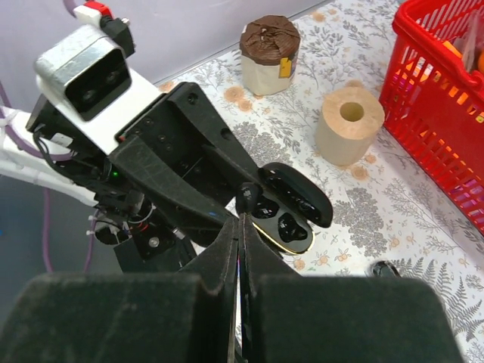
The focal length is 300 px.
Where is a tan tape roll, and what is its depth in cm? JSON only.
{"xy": [352, 119], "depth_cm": 52.7}
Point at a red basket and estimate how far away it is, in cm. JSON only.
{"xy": [431, 98], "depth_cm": 44.1}
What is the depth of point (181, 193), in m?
0.191
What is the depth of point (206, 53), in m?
0.765
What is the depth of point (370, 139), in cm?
50.5
